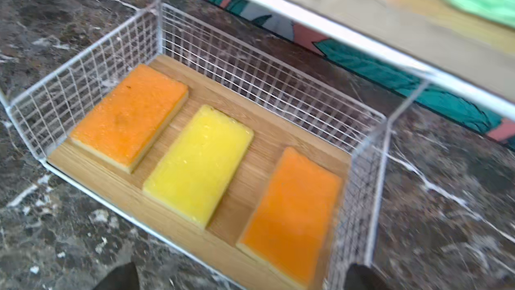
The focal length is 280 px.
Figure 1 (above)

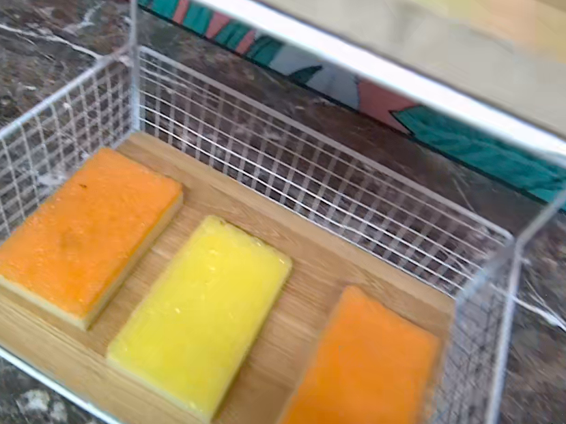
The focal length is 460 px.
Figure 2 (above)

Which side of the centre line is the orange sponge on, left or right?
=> Left.
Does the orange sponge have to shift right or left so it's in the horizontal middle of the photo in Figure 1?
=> Right.
